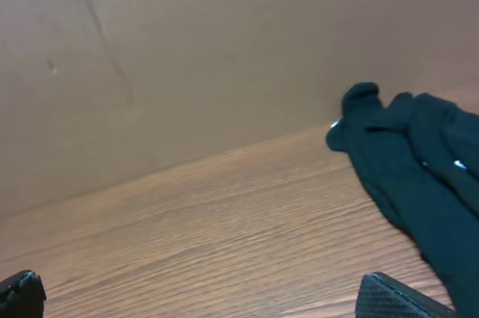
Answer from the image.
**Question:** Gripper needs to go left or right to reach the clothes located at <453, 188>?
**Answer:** Right, that's it.

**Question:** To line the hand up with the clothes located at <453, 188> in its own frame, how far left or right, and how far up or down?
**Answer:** The gripper should go 0.246 m right and 0.085 m down.

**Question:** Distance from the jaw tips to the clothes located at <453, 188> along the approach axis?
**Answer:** 0.219 m or so.

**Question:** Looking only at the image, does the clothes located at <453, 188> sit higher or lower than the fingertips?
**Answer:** In the image, the clothes located at <453, 188> appears higher than the fingertips.

